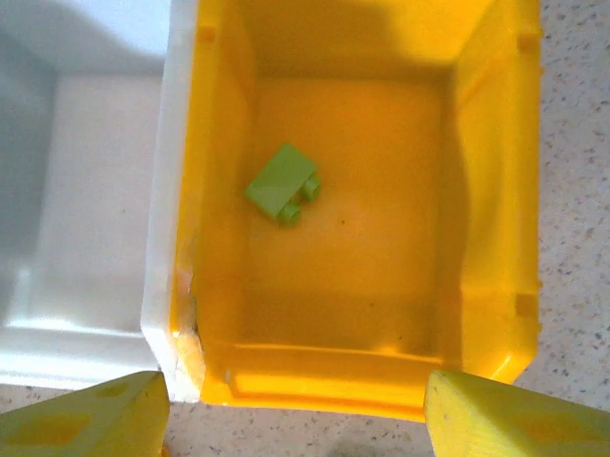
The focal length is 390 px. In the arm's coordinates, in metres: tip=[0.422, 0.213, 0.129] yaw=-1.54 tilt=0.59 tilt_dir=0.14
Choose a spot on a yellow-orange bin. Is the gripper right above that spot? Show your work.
Yellow-orange bin: at (490, 150)
Going straight down, the gripper lands at: (309, 343)
Error right in the picture ≈ 0.070 m
Error up in the picture ≈ 0.076 m
Picture right, in the arm's axes = (cos(yaw), sin(yaw)) = (cos(-1.54), sin(-1.54)) = (0.031, -1.000)
Picture up, in the arm's axes = (-sin(yaw), cos(yaw)) = (1.000, 0.031)
Move = error right × picture right + error up × picture up = 0.070 × (0.031, -1.000) + 0.076 × (1.000, 0.031) = (0.078, -0.068) m
Goal = tip + move = (0.422, 0.213) + (0.078, -0.068) = (0.500, 0.145) m
Length of the move = √(0.078² + (-0.068)²) = 0.103 m
Lined up (within 0.02 m)? 0.103 ≥ 0.02, so no
